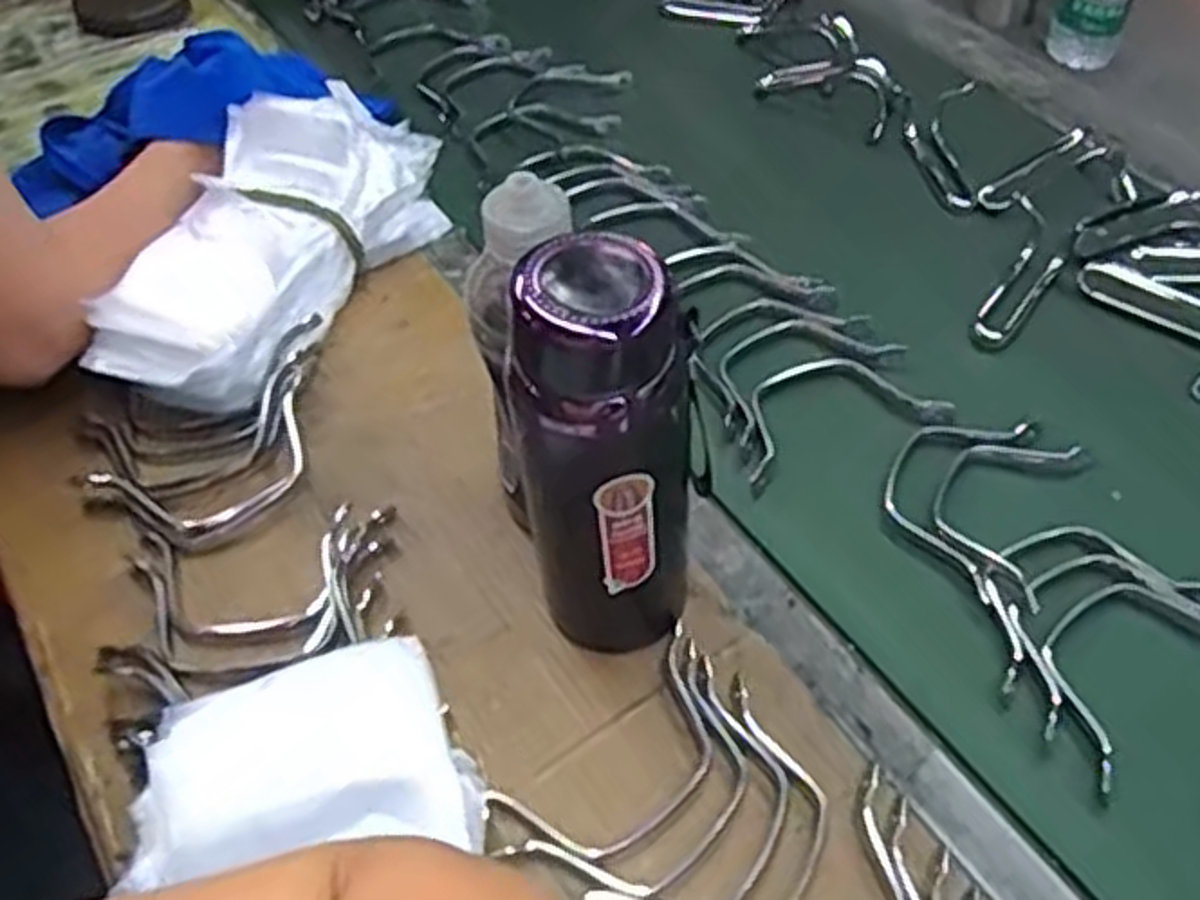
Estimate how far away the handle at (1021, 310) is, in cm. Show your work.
Edge pixels: (1054, 254), (987, 351)
Real size ≈ 8.4 cm
Size in the image = √((1054 − 987)² + (351 − 254)²) = 118 px
Focal length ≈ 1090 px
Distance from the camera = focal length × real size ÷ size in the image = 1090 × 8.4 ÷ 118 = 77.6 cm
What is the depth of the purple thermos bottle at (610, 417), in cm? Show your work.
Edge pixels: (599, 230), (599, 653)
Real size ≈ 19.8 cm
Size in the image = 653 − 230 = 423 px
Distance from the camera = focal length × real size ÷ size in the image = 1090 × 19.8 ÷ 423 = 51.0 cm
